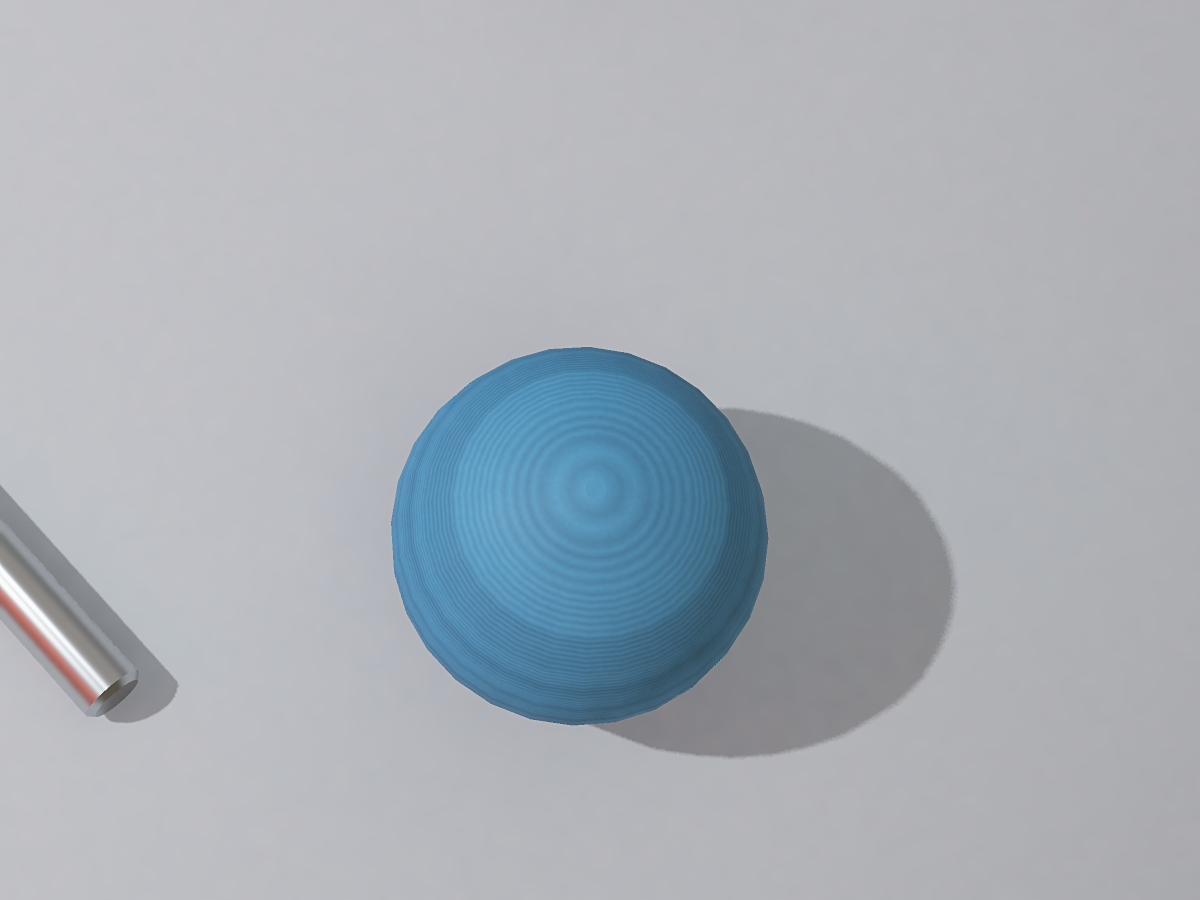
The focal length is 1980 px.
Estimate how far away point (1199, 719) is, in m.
0.330
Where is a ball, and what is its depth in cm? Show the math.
Position in the image: (579, 536)
Edges: (445, 668), (711, 402)
Size in the image = sqrt((711 - 445)^2 + (668 - 402)^2) = 376 px
True size ≈ 5.5 cm
Depth = focal length * true size / size in the image = 1980 * 5.5 / 376 = 29.0 cm
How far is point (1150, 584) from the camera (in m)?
0.335
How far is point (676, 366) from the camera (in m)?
0.338
